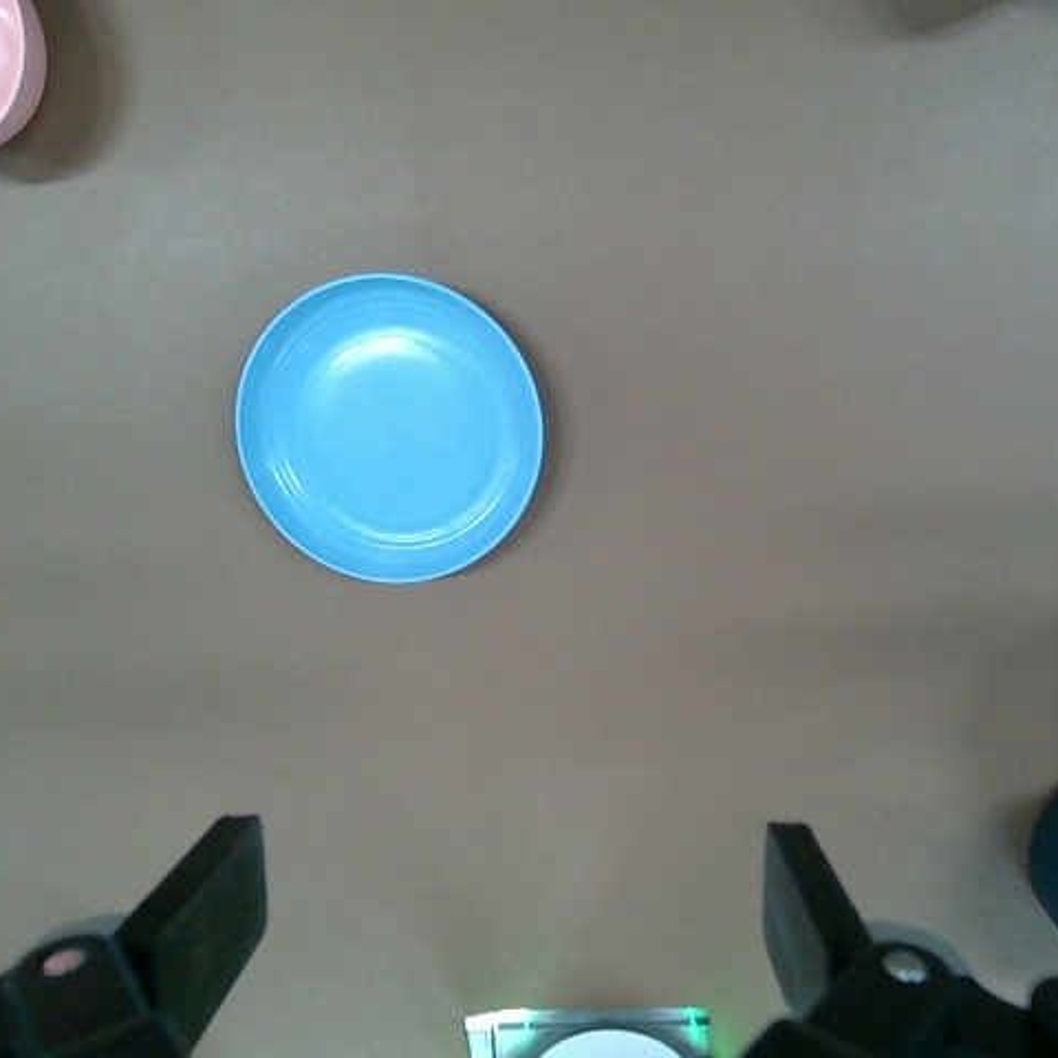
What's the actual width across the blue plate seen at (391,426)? roughly 202 millimeters
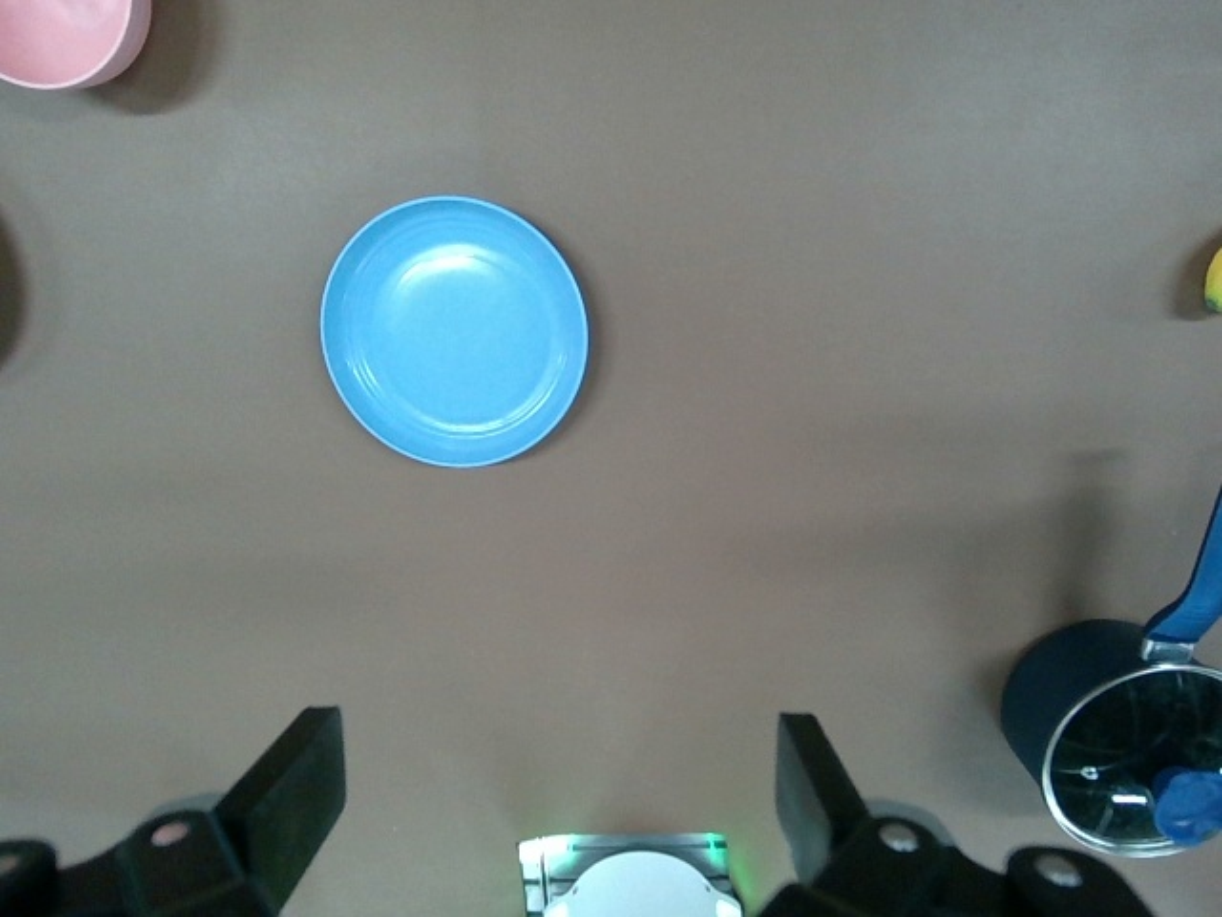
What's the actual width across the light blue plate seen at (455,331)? roughly 202 millimeters
